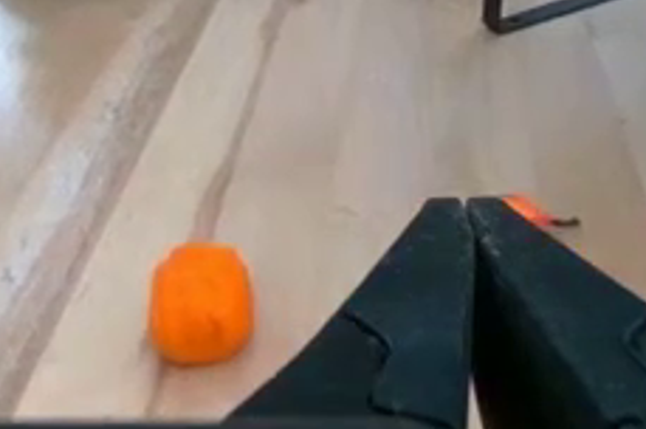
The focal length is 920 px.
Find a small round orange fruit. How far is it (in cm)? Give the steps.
Pixel: (201, 311)
Edge pixels: (201, 244), (201, 362)
Size in the image = 362 - 244 = 118 px
Physical size ≈ 4.1 cm
Distance from the camera = focal length * physical size / size in the image = 920 * 4.1 / 118 = 32.0 cm
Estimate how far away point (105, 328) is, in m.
0.337
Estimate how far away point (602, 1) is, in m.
0.589
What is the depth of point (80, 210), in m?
0.401
